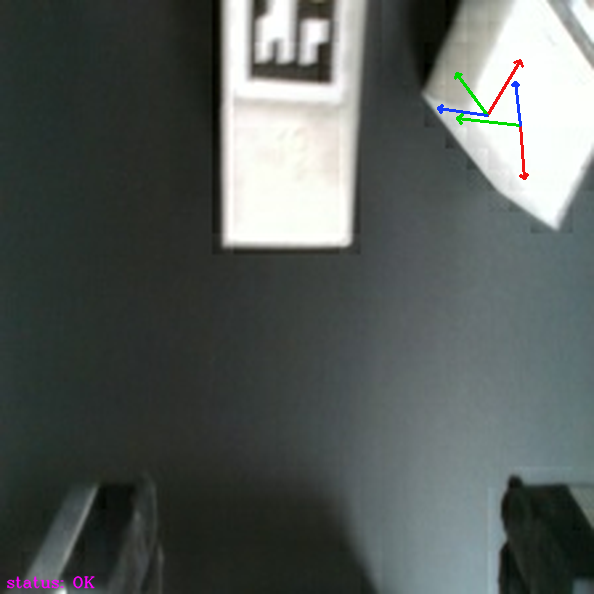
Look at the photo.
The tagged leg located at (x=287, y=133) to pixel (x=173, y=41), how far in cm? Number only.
4.4
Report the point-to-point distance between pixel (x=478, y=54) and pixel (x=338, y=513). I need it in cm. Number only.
9.5
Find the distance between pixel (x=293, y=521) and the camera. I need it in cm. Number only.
14.9
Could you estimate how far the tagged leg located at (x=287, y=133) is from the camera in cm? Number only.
9.6
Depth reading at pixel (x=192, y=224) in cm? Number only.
12.8
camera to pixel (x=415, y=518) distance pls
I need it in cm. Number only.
15.2
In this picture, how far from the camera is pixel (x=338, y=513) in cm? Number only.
14.9
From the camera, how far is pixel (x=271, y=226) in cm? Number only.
10.0
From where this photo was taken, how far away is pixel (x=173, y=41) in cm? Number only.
11.9
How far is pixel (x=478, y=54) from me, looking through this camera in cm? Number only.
10.0
